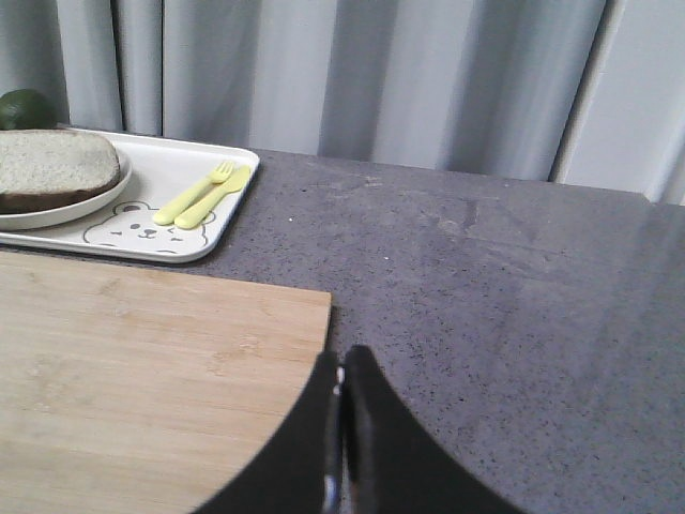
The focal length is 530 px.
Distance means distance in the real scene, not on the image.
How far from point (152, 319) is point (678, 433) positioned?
37.7cm

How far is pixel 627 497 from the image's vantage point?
31.6 cm

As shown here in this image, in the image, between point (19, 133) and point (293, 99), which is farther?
point (293, 99)

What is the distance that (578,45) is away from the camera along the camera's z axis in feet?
2.140

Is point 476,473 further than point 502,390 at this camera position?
No

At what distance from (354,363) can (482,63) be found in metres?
0.655

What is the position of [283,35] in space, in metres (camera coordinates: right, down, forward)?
(-0.074, -0.274, 0.695)

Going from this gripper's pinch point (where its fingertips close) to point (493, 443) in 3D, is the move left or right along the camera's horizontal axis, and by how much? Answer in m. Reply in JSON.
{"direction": "right", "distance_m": 0.096}

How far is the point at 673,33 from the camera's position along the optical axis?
24.38 inches

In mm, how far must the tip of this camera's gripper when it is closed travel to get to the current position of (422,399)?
267

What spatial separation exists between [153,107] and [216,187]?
0.701 feet

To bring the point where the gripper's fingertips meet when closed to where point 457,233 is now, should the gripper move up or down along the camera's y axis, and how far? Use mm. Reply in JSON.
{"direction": "up", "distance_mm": 44}

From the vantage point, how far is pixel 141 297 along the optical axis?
0.407 m

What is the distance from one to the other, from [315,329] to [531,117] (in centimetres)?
47.6

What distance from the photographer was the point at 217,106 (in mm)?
754

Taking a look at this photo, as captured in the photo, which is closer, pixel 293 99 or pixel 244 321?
pixel 244 321

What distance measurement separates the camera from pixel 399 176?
0.704 meters

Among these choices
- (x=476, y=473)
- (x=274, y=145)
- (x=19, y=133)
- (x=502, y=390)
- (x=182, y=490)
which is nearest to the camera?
(x=182, y=490)

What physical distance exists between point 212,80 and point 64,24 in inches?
7.66

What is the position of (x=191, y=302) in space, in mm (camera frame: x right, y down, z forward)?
(-114, 44, 406)

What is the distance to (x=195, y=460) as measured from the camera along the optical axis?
29.0cm

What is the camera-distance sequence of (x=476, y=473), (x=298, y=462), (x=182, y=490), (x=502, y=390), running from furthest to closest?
(x=502, y=390), (x=476, y=473), (x=182, y=490), (x=298, y=462)

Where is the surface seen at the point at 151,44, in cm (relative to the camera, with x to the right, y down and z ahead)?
(-24.3, -25.9, 68.8)

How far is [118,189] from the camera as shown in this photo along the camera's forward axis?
52.9 cm

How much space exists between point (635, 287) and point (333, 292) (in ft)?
0.981

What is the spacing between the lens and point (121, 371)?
0.341m

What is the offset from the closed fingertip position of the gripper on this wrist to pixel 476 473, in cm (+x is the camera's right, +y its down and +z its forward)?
(8.0, 10.6, 20.4)
